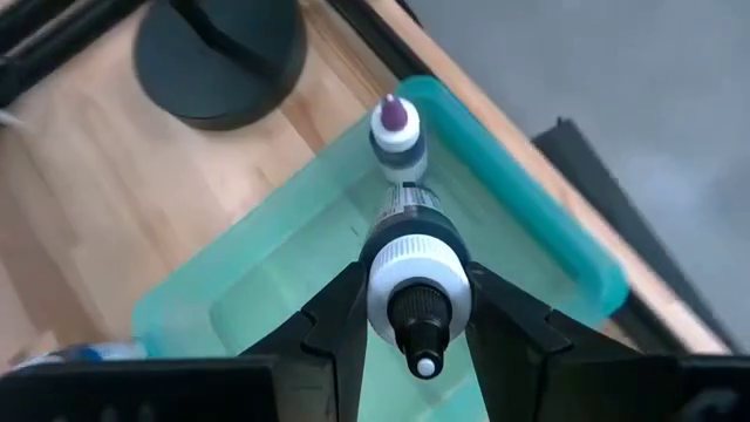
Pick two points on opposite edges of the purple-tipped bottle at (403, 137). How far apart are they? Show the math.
Real span ≈ 3.0 cm
Edges: (372, 145), (421, 133)
Span in pixels = √((421 − 372)² + (145 − 133)²) = 50 px
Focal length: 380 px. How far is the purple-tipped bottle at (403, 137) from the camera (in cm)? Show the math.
Distance = focal length × real span ÷ span in pixels = 380 × 3.0 ÷ 50 = 22.8 cm
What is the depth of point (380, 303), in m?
0.093
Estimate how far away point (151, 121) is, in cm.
35.3
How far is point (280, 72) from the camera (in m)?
0.313
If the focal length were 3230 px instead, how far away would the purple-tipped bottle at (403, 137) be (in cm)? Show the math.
Distance = focal length × real span ÷ span in pixels = 3230 × 3.0 ÷ 50 = 193.8 cm
